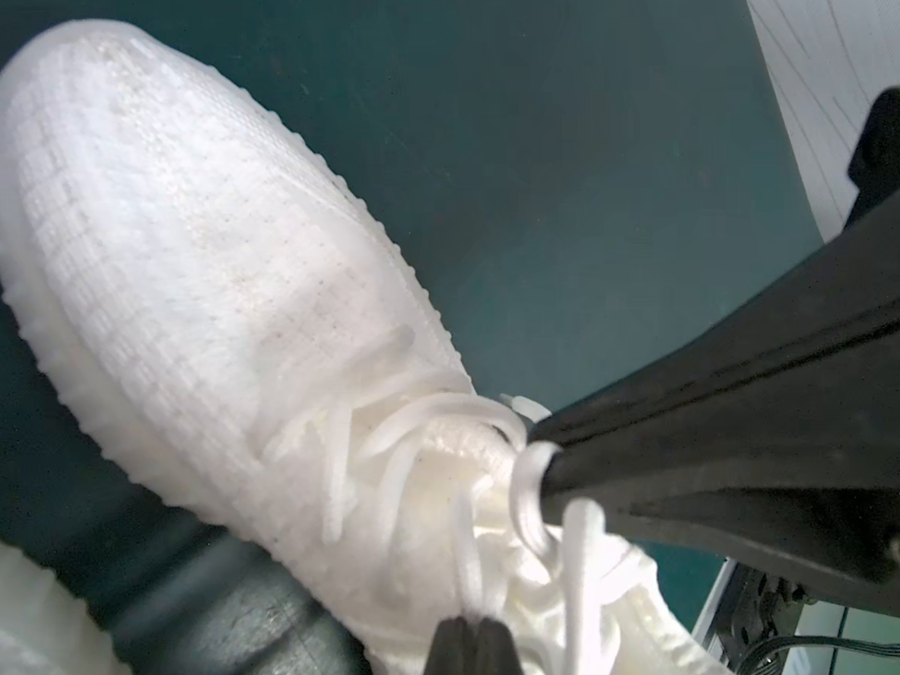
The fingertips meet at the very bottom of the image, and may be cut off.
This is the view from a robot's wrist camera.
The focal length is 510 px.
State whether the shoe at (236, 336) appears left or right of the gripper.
left
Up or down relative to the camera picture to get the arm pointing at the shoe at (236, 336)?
up
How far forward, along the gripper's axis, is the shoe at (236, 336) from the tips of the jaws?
~3.9cm
